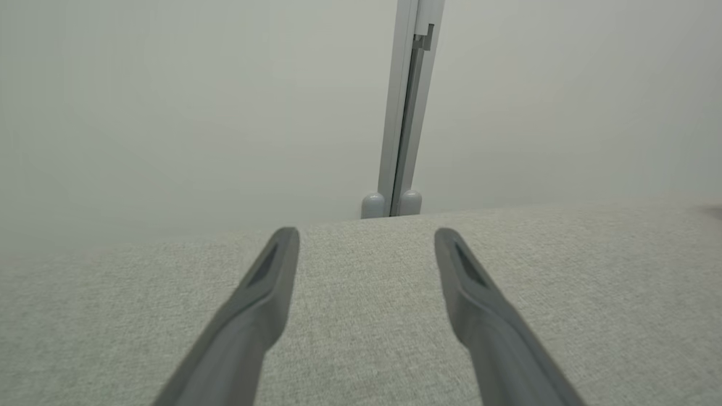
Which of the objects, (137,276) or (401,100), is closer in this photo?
(137,276)

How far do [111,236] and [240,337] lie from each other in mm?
588

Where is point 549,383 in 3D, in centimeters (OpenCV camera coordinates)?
(3.2, 3.1, 5.8)

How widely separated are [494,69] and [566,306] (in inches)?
17.88

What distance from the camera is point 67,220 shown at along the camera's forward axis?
0.517 metres

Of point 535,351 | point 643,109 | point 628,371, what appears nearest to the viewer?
point 535,351

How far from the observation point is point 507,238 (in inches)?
11.02

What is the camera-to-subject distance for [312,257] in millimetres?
249

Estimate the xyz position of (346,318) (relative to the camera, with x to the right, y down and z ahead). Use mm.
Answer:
(-8, 63, 195)

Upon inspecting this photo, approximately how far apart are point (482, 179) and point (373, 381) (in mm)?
564

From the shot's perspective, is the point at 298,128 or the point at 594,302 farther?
the point at 298,128

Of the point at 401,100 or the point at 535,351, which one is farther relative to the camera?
the point at 401,100

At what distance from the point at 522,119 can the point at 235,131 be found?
47.5 cm

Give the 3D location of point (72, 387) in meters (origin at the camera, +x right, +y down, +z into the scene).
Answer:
(-0.127, 0.081, 0.155)

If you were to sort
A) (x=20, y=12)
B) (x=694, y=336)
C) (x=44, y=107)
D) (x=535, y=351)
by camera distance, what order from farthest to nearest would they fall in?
(x=44, y=107), (x=20, y=12), (x=694, y=336), (x=535, y=351)

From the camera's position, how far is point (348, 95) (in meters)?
0.522

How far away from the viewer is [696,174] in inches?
31.44

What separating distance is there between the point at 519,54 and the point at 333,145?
327 millimetres

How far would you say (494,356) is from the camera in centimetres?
6.6

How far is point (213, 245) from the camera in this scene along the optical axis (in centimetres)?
26.2

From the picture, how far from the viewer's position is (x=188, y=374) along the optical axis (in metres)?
0.061

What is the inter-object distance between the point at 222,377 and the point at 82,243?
0.614 m

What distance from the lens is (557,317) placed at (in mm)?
199
